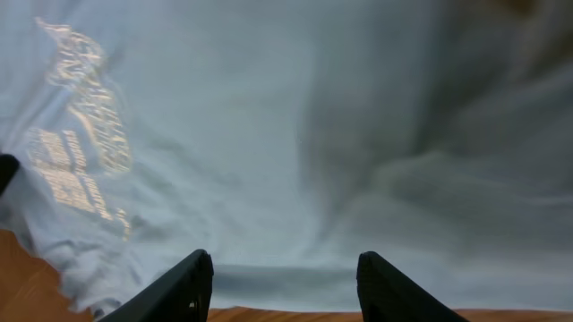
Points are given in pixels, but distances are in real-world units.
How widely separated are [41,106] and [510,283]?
0.34m

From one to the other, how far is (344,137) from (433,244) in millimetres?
79

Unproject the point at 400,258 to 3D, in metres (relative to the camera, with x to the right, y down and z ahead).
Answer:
(0.070, 0.059, 0.173)

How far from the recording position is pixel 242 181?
189mm

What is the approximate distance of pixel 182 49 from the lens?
0.16 metres

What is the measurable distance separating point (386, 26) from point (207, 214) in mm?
172

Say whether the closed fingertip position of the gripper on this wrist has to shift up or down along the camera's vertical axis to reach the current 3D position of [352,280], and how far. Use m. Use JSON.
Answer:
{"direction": "down", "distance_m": 0.048}

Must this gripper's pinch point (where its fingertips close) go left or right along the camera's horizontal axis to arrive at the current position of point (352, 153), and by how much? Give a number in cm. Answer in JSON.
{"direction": "right", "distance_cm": 3.5}

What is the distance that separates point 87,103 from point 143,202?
0.09 metres

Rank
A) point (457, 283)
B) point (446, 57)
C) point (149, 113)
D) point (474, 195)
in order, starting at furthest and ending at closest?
point (149, 113) > point (457, 283) > point (474, 195) > point (446, 57)

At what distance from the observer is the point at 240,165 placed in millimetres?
183

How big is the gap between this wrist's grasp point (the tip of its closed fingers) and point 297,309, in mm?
171

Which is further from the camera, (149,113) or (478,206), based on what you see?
(149,113)

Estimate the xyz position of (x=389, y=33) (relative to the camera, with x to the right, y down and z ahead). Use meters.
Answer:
(0.043, -0.051, 0.117)

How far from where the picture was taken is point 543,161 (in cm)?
12.0

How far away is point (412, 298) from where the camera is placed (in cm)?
6.2

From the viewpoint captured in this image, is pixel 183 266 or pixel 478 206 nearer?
pixel 183 266

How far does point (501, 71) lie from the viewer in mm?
110

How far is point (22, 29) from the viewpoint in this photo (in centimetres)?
19.3

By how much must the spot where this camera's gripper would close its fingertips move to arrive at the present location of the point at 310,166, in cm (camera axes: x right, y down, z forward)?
(1.5, -3.1, 6.9)

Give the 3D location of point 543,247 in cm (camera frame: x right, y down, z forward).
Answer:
(12.5, 4.2, 13.8)

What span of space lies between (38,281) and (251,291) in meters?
0.46

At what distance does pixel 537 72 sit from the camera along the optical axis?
10.6 cm

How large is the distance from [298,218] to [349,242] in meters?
0.04

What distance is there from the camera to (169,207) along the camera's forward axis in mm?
234

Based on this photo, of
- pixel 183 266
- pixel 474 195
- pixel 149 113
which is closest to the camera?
pixel 183 266

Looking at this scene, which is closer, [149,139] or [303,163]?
[303,163]
